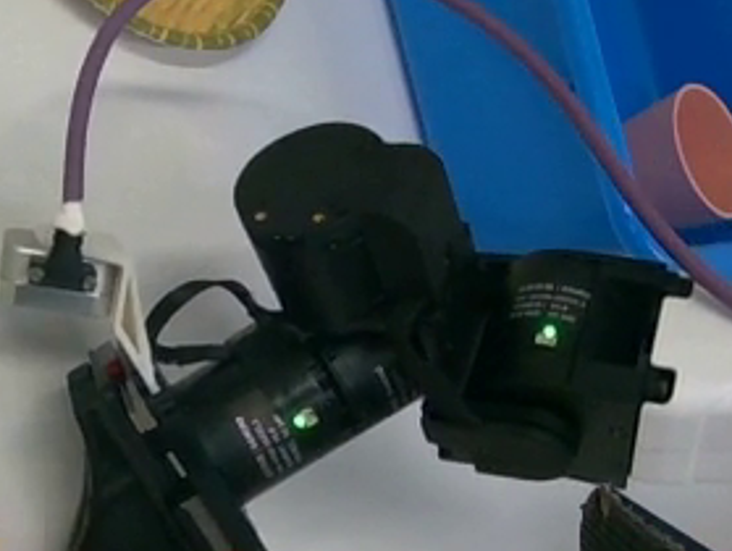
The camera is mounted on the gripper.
| camera range to the surface at (541, 287) (millimeters) | 382 |
| Euclidean distance the surface at (722, 59) to the surface at (575, 289) (millimeters) | 550 |
| the surface at (61, 363) minus the surface at (575, 289) depth (millimeters) | 73 |
| the surface at (654, 449) distance to camera (millimeters) | 361 |
| farther target (the surface at (607, 549), the surface at (651, 38)) | surface at (651, 38) |
